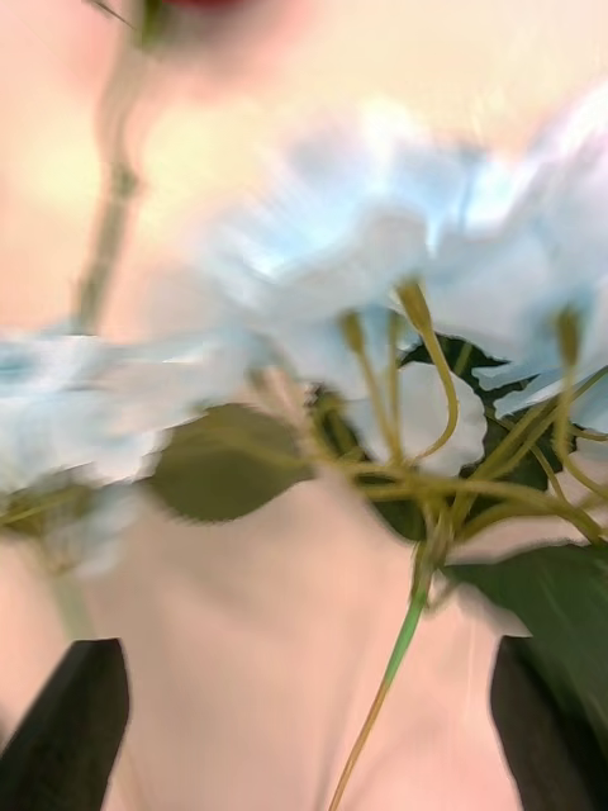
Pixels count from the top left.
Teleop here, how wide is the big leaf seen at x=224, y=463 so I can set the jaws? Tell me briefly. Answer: Close to 4 centimetres.
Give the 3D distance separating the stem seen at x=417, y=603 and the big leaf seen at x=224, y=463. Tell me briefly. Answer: Roughly 9 centimetres in a straight line.
